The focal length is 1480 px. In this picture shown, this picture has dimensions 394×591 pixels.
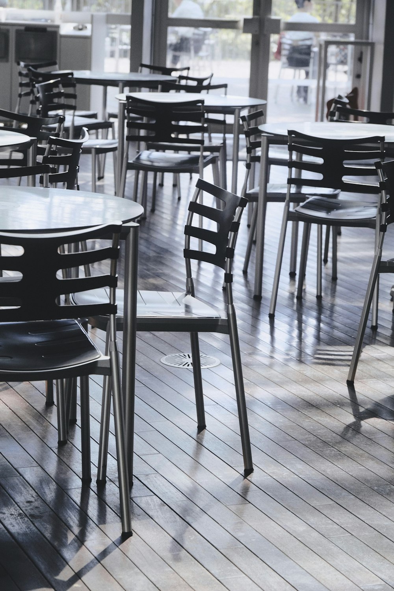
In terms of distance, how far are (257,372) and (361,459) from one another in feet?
4.36

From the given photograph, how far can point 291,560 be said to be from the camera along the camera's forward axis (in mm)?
3746

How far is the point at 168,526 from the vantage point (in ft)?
13.1

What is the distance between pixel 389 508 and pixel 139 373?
1.90 meters

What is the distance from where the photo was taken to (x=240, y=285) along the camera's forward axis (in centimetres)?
841

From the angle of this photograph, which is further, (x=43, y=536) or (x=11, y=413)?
(x=11, y=413)

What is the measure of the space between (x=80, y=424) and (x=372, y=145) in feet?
9.90

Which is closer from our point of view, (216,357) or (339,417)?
(339,417)

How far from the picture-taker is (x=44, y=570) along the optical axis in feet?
11.7

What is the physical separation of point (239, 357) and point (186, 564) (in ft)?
3.17

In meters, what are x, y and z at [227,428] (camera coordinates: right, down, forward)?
(0.11, 0.46, 5.16)

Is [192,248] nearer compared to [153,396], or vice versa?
[153,396]

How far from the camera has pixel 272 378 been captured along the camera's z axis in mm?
5976

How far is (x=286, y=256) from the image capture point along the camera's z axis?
9.77 m

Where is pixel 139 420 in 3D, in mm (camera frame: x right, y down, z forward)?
(-201, 440, 5189)

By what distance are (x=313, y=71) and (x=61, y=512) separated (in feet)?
42.7

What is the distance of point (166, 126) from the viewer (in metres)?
9.20

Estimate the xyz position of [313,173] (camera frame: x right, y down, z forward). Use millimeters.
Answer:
(1171, -1226, 14929)

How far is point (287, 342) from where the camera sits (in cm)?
678

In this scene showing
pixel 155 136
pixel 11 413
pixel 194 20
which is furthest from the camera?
pixel 194 20

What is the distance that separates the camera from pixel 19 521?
3959 mm

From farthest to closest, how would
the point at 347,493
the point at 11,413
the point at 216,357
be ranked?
the point at 216,357
the point at 11,413
the point at 347,493

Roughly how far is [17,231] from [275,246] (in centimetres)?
654
